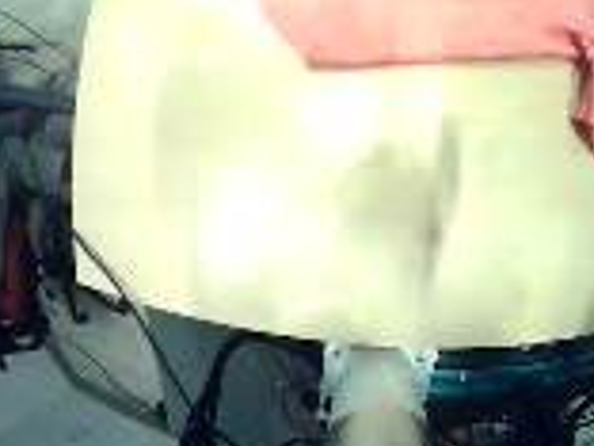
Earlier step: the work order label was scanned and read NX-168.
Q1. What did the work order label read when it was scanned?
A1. NX-168

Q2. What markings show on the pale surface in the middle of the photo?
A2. It has blurry greyish shadows or smudges, along with bright washed-out patches.

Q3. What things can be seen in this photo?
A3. A pale tabletop, a piece of reddish cloth-like material, dark cables, and a whitish fitting at the bottom edge.

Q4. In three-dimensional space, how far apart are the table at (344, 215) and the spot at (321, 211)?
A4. Around 2.3 cm.

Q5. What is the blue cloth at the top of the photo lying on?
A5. The cloth at the top is pinkish red, not blue, and it lies on a pale surface.

